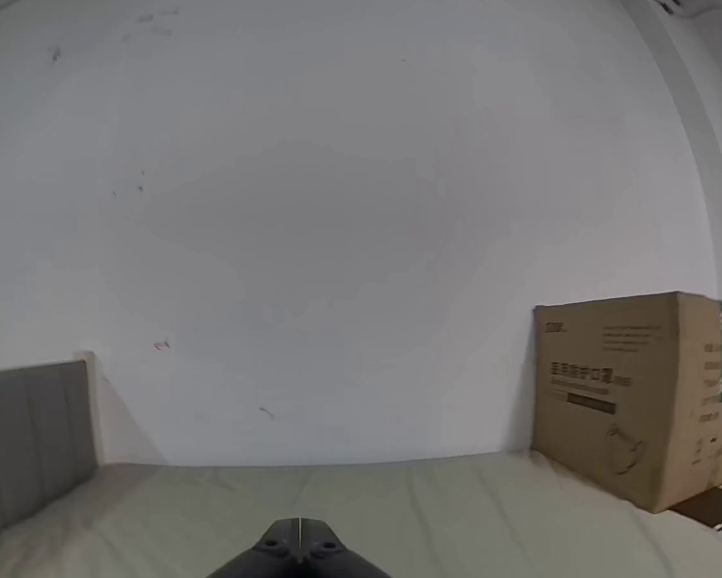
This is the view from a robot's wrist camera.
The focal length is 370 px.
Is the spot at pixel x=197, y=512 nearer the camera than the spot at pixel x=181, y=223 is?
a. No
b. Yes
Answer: b
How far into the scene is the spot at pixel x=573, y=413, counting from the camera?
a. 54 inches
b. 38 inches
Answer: b
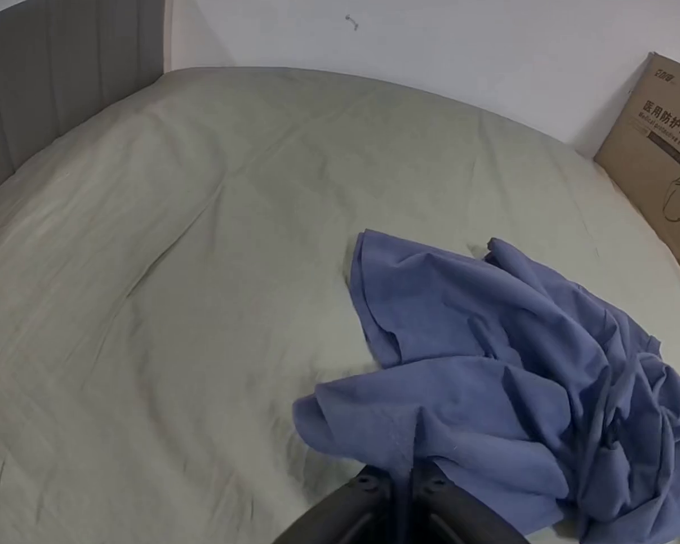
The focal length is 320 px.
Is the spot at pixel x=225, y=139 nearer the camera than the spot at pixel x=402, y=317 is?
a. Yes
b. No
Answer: b
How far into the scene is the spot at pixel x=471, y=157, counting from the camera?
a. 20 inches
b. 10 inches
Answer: a
